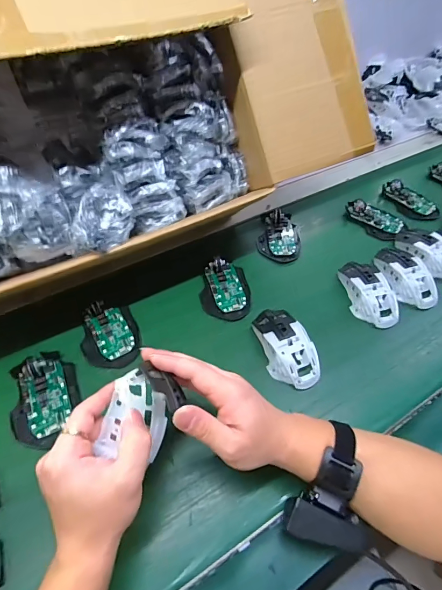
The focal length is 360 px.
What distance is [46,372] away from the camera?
1.491 feet

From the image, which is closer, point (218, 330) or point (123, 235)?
point (123, 235)

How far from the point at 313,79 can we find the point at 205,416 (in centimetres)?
44.4

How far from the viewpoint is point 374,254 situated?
1.882 ft

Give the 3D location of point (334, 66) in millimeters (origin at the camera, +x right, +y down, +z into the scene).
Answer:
(162, -326, 482)

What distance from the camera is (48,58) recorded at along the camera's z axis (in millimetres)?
442

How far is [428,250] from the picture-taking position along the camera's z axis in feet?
1.782

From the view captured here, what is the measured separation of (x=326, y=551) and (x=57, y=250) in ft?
1.367

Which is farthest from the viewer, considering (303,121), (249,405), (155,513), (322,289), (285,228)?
(285,228)

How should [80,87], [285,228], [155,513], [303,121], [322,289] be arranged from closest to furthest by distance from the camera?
1. [155,513]
2. [80,87]
3. [303,121]
4. [322,289]
5. [285,228]

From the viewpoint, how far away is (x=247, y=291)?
21.15 inches

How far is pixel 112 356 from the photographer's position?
0.472m

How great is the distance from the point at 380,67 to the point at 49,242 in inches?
35.57

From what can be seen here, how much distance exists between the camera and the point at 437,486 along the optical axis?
1.058 feet

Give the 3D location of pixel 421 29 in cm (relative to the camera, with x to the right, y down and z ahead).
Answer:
(61.3, -81.0, 101.5)

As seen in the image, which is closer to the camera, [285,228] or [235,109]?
[235,109]

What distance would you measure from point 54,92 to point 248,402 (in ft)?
1.482

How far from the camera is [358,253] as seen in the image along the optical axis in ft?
1.908

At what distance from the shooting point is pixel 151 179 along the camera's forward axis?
462 mm

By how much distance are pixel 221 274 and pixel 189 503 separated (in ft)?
0.988

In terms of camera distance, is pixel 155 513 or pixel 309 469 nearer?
pixel 309 469

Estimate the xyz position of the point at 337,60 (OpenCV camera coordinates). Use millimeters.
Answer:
(164, -331, 477)

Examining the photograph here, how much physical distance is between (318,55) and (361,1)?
101.4cm
